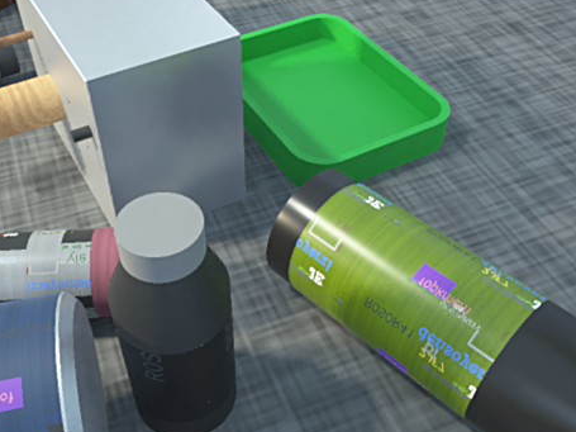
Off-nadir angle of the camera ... 44 degrees
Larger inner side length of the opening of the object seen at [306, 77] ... 13.6 centimeters
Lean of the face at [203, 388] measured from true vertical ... 0 degrees
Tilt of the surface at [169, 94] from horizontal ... 90 degrees
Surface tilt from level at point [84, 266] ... 32 degrees
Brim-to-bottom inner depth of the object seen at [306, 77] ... 1.7 centimeters
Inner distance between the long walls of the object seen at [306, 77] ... 9.9 centimeters
